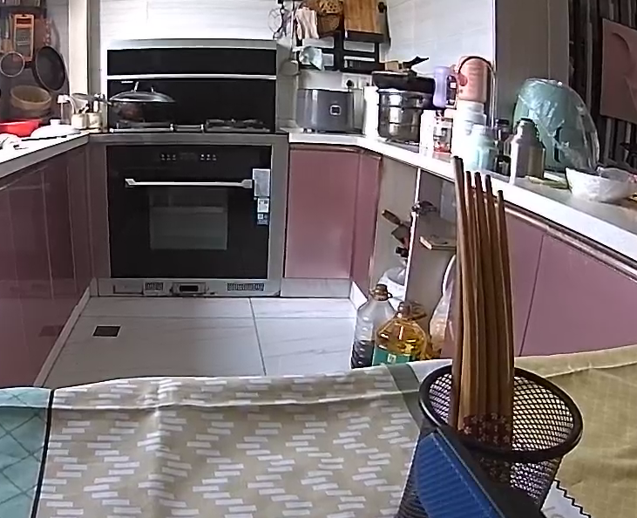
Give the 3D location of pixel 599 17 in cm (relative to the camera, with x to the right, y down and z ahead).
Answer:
(209.5, -168.7, 317.4)

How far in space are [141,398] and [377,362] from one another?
56.76 inches

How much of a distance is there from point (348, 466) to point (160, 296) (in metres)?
2.27

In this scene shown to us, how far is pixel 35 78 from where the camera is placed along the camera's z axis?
2.36 metres

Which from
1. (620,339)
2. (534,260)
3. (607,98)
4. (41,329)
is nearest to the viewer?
(620,339)

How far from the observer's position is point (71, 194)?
195.1cm

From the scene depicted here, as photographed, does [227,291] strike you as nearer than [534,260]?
No

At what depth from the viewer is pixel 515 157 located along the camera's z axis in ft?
4.66

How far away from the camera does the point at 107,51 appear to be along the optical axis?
8.117 feet

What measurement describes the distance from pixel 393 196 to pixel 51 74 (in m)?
1.83

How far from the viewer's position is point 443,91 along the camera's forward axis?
2.01 meters

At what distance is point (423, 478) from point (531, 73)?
6.700ft

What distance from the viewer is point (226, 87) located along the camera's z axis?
2.61 meters

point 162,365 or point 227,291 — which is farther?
point 227,291

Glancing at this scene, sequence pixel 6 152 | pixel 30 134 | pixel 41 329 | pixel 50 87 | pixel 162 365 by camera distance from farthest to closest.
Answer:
pixel 50 87 > pixel 30 134 > pixel 162 365 > pixel 41 329 > pixel 6 152

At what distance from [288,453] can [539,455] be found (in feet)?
0.60

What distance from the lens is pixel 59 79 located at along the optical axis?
2482 mm

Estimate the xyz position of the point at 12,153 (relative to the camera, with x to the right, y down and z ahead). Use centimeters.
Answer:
(-89.0, -32.9, 138.7)

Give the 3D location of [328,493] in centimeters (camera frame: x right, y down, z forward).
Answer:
(1.1, 14.4, 31.4)

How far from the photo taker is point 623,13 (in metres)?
3.21

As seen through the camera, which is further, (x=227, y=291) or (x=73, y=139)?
(x=227, y=291)

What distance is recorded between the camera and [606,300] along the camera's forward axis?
0.88m

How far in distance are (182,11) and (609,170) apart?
230.6 cm
